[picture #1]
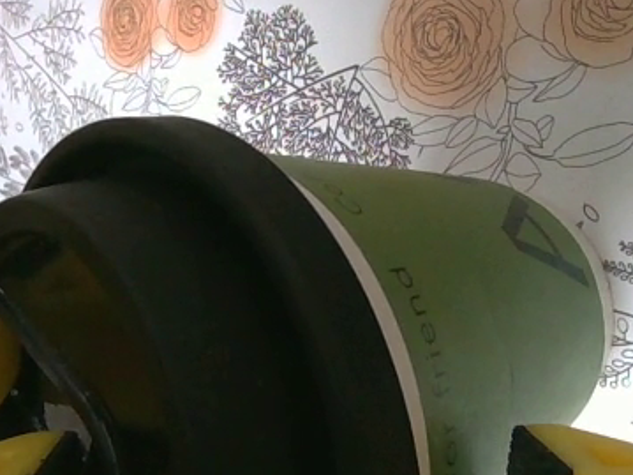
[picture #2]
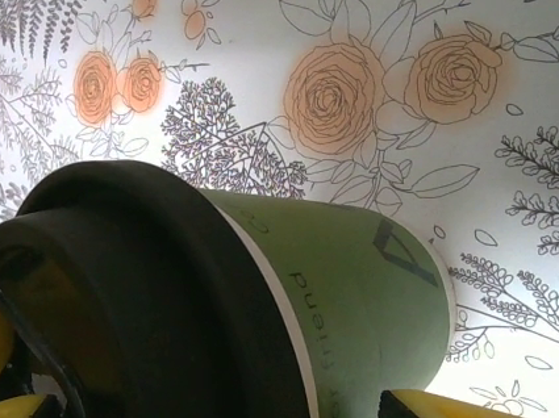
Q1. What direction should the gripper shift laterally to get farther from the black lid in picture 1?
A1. right

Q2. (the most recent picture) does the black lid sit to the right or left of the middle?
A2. left

